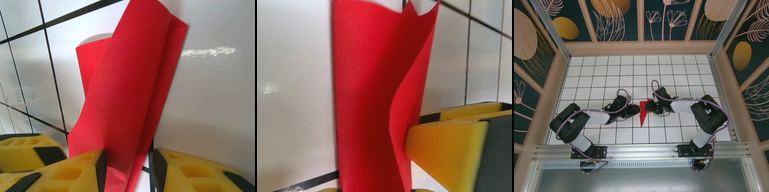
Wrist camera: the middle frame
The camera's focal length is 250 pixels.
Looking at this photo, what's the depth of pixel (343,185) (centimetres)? About 11.8 cm from the camera.
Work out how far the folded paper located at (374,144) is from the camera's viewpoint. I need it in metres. It's 0.133 m away.
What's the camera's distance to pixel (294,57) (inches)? I'd estimate 3.8 in.
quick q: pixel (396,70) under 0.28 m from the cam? Yes.
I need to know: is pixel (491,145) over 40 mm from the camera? Yes.
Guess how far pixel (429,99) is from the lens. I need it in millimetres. 181 mm or so.
